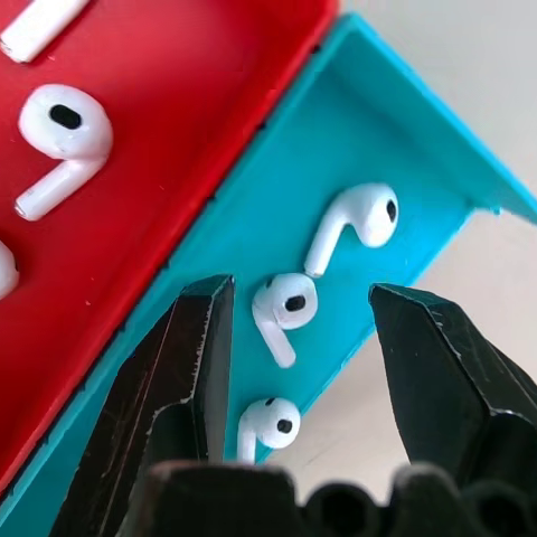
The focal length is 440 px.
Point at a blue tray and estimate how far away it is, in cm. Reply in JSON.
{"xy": [359, 120], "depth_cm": 11.2}
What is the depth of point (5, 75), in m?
0.093
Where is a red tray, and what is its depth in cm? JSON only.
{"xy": [187, 75], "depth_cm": 9.9}
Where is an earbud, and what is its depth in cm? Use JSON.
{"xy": [66, 123], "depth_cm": 8.8}
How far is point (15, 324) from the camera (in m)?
0.112
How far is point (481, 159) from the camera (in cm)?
9.0
